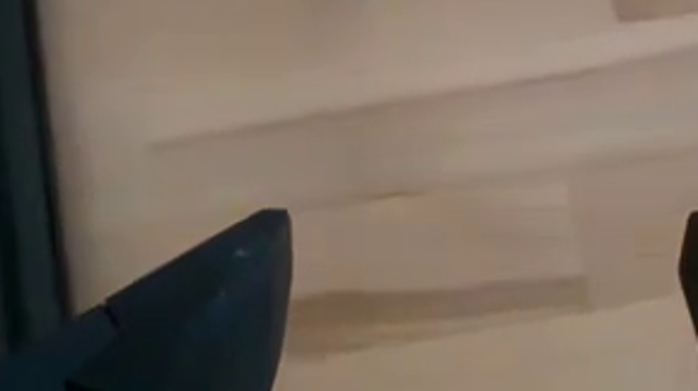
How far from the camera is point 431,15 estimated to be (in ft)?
0.848

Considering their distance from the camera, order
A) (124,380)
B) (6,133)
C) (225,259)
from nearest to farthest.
(124,380)
(225,259)
(6,133)

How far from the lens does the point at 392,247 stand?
0.840 ft

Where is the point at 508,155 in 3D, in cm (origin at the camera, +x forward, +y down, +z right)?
(25.8, -1.3, 5.4)

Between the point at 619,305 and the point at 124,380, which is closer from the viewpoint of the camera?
the point at 124,380

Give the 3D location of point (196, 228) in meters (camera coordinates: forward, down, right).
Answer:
(0.253, 0.010, -0.047)

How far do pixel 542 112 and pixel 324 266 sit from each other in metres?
0.089

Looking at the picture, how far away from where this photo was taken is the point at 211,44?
255 mm

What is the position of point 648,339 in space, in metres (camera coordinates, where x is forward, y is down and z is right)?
(0.259, 0.048, 0.100)

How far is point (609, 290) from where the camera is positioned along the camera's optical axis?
0.259 metres

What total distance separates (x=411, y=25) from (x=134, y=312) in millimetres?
197

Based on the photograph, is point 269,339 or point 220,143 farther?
point 220,143

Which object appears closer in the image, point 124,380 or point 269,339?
point 124,380

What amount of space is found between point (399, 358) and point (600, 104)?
108 millimetres

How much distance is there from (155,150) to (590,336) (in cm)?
15.4

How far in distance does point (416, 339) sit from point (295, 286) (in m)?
0.042

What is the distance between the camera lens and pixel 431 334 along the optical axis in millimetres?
256

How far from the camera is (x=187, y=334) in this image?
0.074 metres

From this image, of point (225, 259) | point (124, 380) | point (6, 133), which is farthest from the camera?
point (6, 133)

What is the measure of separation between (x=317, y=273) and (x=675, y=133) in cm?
13.0

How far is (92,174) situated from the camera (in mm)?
252

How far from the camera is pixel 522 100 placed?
259 millimetres

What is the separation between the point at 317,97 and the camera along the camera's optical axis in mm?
256
